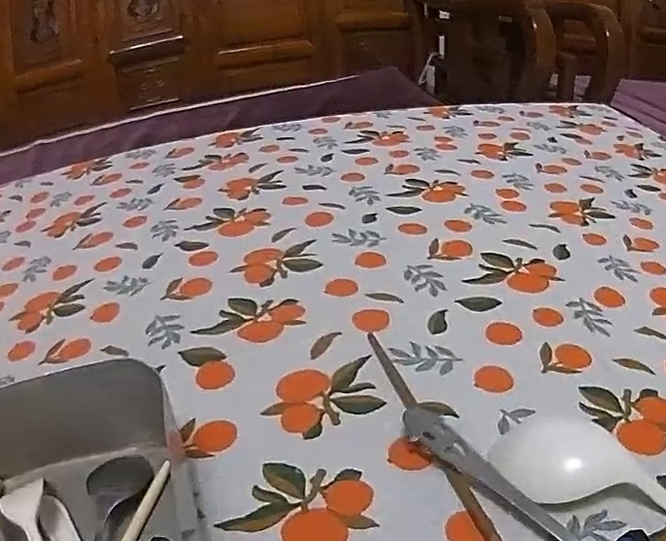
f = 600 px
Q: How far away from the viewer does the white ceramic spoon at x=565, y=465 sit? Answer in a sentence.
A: The estimated depth of the white ceramic spoon at x=565, y=465 from the camera is 234 mm.
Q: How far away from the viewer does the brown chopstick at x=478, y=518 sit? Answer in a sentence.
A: The estimated depth of the brown chopstick at x=478, y=518 from the camera is 226 mm.
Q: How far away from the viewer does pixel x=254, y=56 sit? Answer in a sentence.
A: The estimated depth of pixel x=254, y=56 from the camera is 1231 mm.
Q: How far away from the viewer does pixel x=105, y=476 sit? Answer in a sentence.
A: The estimated depth of pixel x=105, y=476 from the camera is 250 mm.
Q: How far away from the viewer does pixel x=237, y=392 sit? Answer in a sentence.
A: The estimated depth of pixel x=237, y=392 from the camera is 302 mm.
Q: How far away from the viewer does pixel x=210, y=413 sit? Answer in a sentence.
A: The estimated depth of pixel x=210, y=413 from the camera is 291 mm.
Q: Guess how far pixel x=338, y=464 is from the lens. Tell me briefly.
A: Looking through the camera, pixel x=338, y=464 is about 258 mm away.
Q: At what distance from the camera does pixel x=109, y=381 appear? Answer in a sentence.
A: The distance between the camera and pixel x=109, y=381 comes out to 247 mm.
